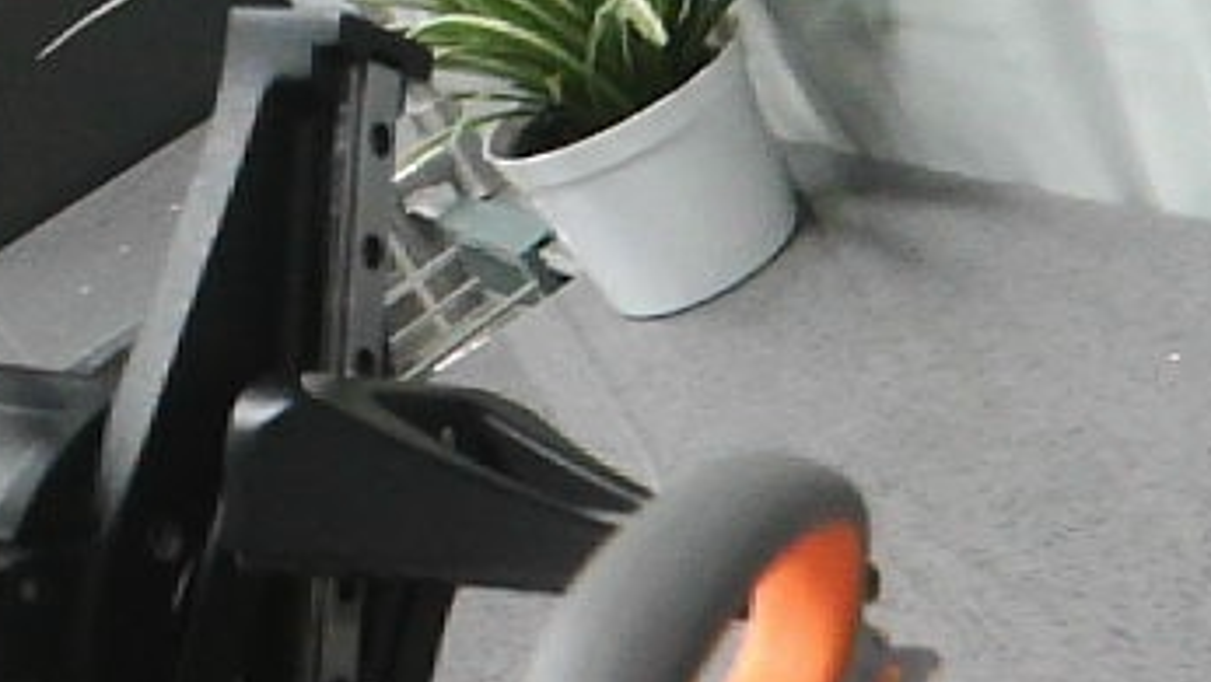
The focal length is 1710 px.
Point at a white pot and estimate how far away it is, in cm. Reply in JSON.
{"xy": [670, 204], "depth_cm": 106.6}
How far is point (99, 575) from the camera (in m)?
0.195
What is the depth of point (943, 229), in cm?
103.4
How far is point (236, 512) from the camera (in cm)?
19.9
